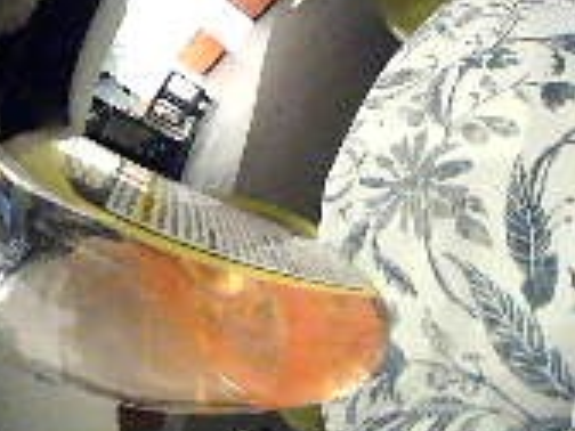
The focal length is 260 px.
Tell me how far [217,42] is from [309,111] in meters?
3.362

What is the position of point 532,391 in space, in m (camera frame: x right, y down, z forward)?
(0.135, 0.112, 0.085)

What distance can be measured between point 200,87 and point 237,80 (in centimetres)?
65.2

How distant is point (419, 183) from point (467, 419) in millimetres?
187

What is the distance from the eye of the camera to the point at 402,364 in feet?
0.522

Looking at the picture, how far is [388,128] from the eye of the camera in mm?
237

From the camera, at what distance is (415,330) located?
16.0cm

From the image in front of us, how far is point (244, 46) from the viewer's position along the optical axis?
4340mm

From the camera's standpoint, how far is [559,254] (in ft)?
0.318

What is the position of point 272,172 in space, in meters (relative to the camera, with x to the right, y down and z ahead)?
(-0.121, -0.315, 1.983)

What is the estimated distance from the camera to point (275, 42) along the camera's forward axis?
329.0 centimetres

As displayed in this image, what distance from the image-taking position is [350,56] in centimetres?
179.2

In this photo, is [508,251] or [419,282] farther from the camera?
[419,282]

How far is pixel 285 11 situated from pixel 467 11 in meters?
4.881

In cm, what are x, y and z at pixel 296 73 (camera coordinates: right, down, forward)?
(0.1, -133.2, 233.6)

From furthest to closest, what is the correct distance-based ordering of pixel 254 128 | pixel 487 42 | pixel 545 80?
1. pixel 254 128
2. pixel 487 42
3. pixel 545 80

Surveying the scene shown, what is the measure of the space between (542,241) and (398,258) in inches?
4.31

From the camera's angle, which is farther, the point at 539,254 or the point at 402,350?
the point at 402,350

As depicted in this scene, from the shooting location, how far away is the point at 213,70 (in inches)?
177.04

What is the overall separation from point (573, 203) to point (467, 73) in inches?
6.36

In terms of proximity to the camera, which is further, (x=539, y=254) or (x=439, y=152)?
(x=439, y=152)

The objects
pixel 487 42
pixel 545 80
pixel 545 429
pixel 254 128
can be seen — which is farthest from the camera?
pixel 254 128

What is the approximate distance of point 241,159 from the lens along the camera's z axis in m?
2.439
